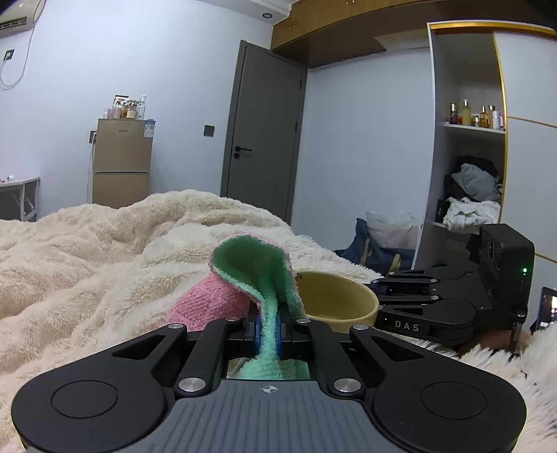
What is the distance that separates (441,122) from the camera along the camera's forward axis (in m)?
1.024

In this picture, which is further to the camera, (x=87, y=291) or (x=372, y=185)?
(x=372, y=185)

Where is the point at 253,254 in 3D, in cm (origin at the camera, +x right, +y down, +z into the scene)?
(-0.8, 0.3, 13.4)

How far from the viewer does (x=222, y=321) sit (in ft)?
0.324

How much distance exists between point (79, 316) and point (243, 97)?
7.143 ft

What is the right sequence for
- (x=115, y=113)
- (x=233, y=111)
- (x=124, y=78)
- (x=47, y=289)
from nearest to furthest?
(x=47, y=289) → (x=115, y=113) → (x=124, y=78) → (x=233, y=111)

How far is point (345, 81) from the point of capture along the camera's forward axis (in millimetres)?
1867

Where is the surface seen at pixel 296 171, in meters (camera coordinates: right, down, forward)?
(0.276, -0.761, 2.516)

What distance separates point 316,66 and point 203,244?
2.570m

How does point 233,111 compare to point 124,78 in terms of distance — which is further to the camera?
point 233,111

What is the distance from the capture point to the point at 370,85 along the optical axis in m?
1.669

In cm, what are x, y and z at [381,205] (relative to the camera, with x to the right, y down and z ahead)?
(81.3, -30.5, 173.7)

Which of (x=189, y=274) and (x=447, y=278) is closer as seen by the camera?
(x=447, y=278)

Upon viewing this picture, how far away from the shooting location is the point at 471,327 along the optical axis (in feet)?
0.486

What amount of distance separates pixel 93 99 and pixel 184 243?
189.8 centimetres

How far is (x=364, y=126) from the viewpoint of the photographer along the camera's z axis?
70.30 inches

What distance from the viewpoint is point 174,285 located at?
0.267 metres

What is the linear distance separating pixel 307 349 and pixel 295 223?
2511mm

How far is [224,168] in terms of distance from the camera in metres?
2.145

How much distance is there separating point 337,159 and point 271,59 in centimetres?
116.5

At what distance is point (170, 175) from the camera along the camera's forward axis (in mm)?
1932

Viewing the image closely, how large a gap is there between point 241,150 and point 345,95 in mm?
1038

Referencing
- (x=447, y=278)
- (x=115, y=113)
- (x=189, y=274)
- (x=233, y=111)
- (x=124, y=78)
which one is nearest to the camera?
(x=447, y=278)
